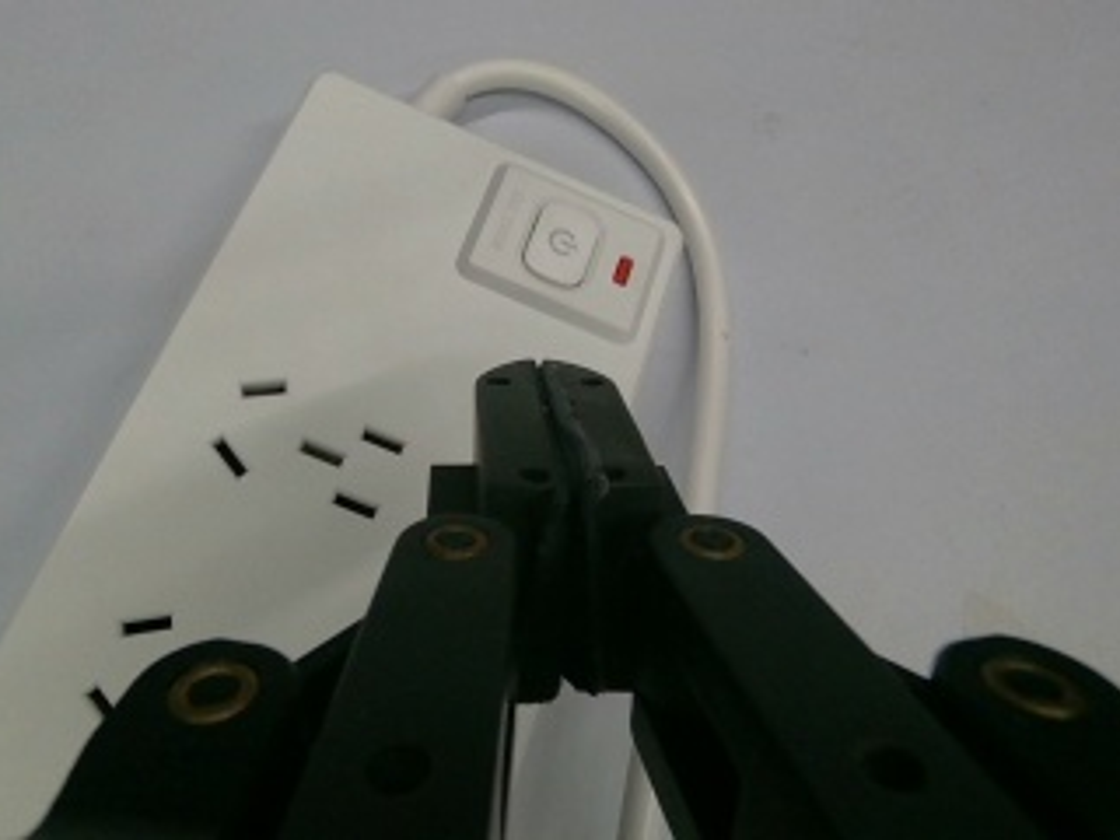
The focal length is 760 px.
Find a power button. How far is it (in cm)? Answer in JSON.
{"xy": [558, 243], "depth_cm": 15.5}
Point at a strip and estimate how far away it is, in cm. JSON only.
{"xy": [271, 509], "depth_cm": 13.2}
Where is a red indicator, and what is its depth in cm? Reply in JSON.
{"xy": [624, 271], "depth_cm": 15.7}
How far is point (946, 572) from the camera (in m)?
0.181
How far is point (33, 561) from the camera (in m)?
0.145
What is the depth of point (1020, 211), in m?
0.219
